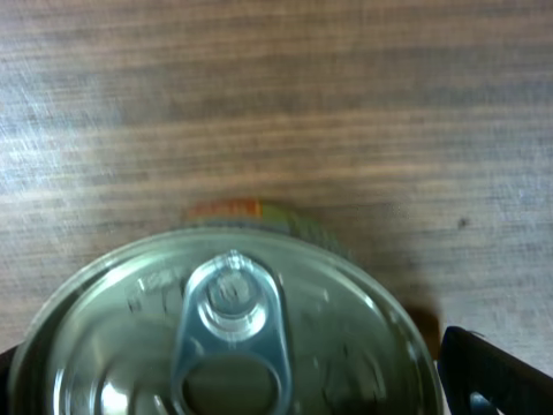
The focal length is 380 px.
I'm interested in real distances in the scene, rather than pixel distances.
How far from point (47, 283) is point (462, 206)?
0.344 feet

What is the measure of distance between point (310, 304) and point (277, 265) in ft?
0.03

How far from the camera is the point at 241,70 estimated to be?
84 mm

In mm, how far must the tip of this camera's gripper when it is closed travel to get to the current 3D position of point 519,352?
70

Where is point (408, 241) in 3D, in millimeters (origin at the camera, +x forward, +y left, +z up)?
(94, -33, -8)

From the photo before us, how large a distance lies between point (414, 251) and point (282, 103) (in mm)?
49

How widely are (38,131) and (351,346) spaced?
0.276 feet

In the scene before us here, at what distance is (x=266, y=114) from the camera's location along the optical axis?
8.6cm

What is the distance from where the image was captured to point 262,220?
0.09m

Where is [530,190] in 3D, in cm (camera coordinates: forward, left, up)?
(9.3, -6.2, 0.4)

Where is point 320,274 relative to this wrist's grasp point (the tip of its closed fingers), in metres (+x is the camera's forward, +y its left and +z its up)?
(-0.021, -0.013, 0.021)

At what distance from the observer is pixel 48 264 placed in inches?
3.55

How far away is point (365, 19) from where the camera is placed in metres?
0.08

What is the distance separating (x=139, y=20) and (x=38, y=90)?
2.8 centimetres

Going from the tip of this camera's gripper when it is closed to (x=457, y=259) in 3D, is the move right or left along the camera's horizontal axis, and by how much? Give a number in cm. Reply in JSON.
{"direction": "right", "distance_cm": 5.0}

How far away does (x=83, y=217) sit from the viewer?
8.8 centimetres

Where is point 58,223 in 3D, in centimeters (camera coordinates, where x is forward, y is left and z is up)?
(8.8, 5.3, -0.4)

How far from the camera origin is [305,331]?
0.07 metres

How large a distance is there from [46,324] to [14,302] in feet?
0.10

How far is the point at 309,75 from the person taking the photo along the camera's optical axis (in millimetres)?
85

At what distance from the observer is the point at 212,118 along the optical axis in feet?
0.28
